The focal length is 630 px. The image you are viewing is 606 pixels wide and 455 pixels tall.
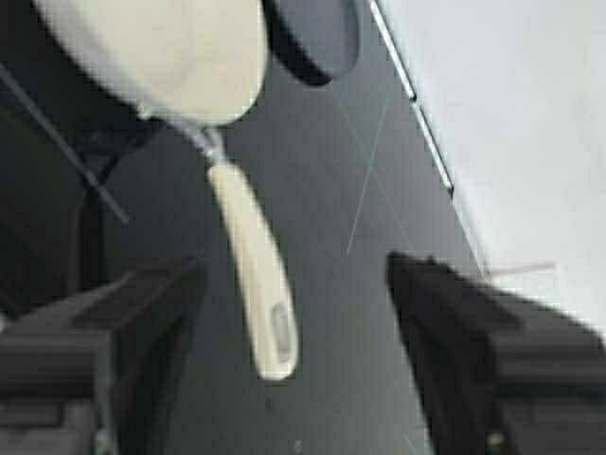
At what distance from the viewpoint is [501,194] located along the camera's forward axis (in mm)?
902

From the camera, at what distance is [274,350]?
0.29 meters

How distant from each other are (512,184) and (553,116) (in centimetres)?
11.1

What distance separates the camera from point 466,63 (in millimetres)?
825

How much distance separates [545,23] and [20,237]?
0.71 meters

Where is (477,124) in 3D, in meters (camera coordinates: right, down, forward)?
(0.235, -0.165, 0.856)

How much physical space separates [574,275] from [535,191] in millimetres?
164

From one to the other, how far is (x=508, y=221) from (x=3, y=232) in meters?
0.80

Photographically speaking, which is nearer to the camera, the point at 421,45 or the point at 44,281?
the point at 44,281

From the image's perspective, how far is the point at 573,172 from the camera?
2.797 feet

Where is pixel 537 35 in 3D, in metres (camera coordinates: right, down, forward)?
(0.288, -0.261, 0.781)

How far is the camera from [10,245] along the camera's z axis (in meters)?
0.24

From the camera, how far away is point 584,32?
29.91 inches

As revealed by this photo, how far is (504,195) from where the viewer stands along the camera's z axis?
2.957 feet

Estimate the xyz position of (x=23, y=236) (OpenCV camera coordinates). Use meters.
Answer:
(-0.112, -0.004, 0.250)

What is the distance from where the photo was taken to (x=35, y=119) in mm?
270

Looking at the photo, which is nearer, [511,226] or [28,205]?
[28,205]

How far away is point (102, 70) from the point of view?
0.29m

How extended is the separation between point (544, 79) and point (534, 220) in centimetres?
21.0

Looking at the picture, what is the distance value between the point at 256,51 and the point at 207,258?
5.31 inches

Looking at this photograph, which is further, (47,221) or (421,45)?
(421,45)
